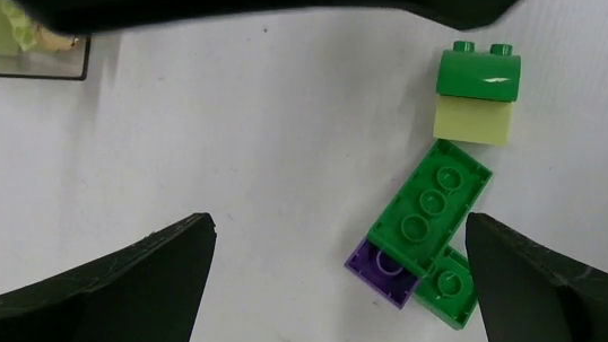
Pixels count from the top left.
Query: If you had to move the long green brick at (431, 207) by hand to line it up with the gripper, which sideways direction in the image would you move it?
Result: left
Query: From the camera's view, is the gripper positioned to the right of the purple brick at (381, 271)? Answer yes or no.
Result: no
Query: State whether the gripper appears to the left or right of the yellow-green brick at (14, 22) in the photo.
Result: right
